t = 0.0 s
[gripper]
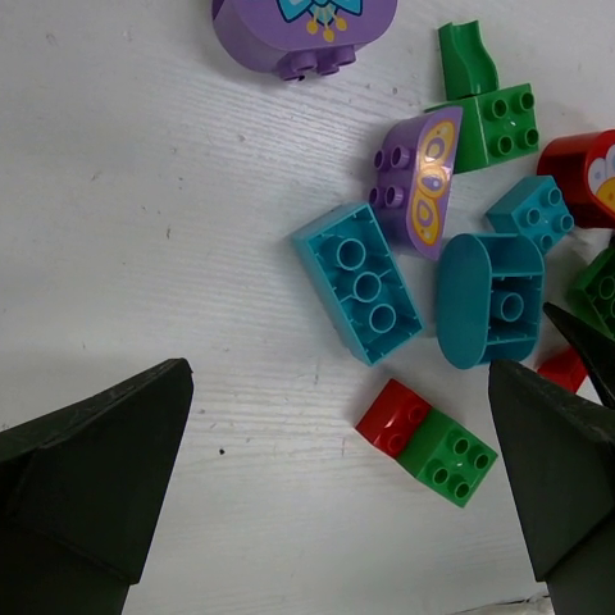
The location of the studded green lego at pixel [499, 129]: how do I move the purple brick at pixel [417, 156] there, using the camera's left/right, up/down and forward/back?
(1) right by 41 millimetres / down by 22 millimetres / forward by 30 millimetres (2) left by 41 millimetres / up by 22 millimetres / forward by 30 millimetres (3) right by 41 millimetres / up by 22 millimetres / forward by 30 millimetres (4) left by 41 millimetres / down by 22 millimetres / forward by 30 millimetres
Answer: 3
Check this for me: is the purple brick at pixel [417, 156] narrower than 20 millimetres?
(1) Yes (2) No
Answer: 2
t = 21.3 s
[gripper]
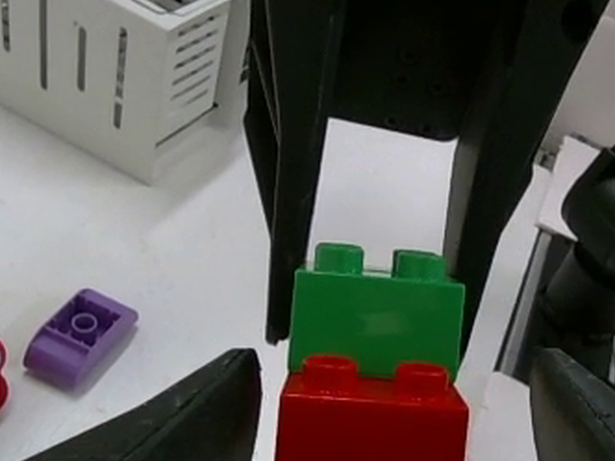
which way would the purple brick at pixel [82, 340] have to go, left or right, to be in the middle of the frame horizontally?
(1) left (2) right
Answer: 2
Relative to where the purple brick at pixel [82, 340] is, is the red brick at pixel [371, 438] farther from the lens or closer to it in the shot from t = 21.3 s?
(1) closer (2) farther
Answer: 1
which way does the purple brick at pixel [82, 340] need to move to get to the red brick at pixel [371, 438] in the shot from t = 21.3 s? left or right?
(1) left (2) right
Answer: 2
